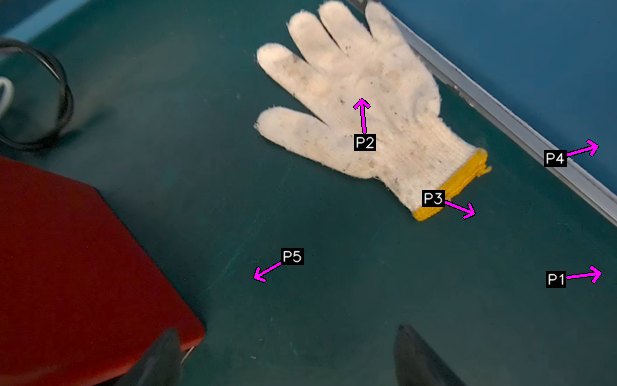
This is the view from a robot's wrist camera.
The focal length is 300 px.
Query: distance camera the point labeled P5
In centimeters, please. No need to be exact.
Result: about 23 cm
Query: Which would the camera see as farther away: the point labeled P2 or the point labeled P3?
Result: the point labeled P2
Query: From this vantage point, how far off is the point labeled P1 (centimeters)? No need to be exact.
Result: about 21 cm
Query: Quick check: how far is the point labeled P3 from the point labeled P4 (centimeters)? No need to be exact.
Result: about 10 cm
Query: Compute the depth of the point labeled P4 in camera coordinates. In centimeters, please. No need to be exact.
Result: about 24 cm
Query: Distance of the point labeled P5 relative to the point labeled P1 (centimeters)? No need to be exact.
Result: about 23 cm
